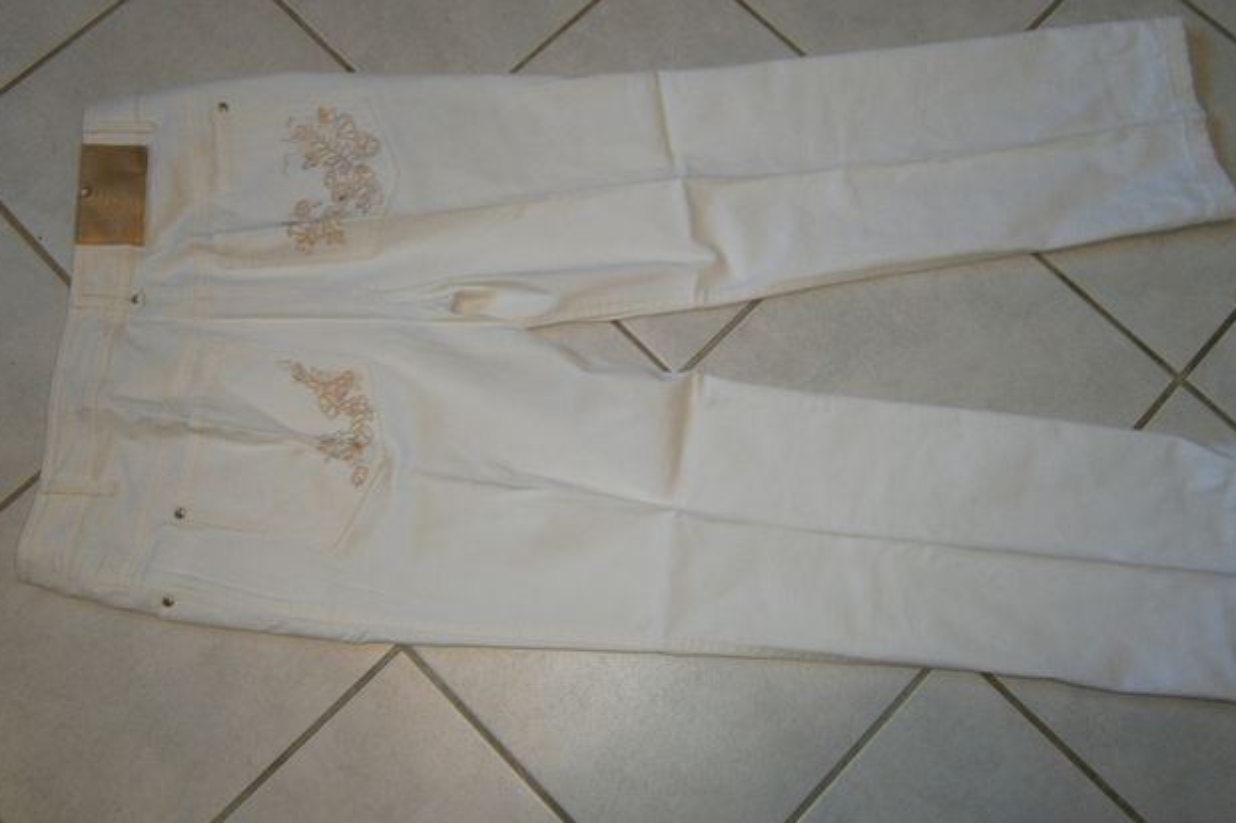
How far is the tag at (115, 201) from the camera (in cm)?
90.8
